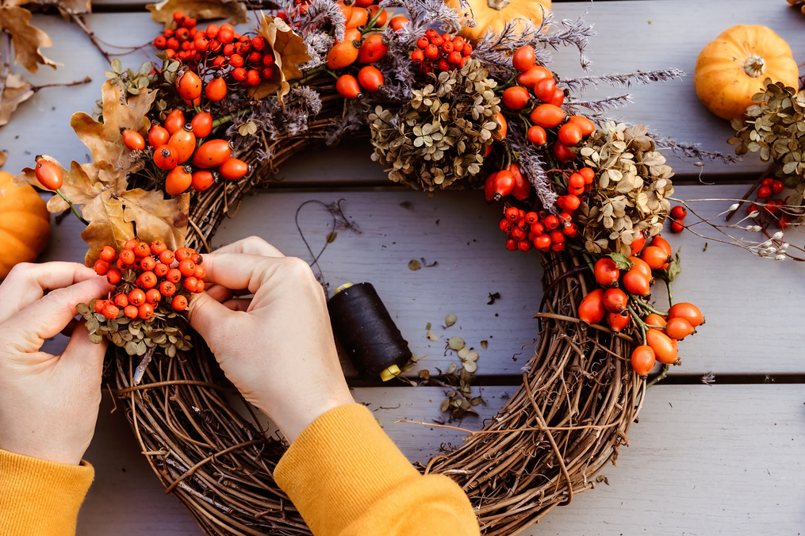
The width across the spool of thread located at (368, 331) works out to 1.3 inches.
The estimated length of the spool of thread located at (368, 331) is 2.4 inches.
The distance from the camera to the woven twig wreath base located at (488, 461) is 18.5 inches.
